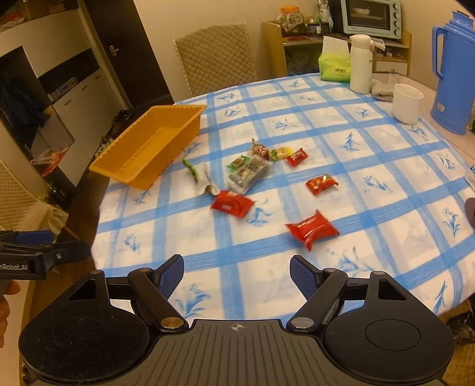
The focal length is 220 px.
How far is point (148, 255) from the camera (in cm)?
35.0
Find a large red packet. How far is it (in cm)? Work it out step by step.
Pixel: (232, 204)
Endpoints: (215, 197), (249, 210)
Size in the image = sqrt((249 - 215)^2 + (210 - 197)^2) = 36 px
Actual size: about 5.9 cm
Distance from the camera = focal length * actual size / size in the image = 220 * 5.9 / 36 = 36.1 cm
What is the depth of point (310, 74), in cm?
67.3
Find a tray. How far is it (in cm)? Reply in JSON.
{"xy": [142, 175], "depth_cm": 41.6}
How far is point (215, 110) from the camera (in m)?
0.612
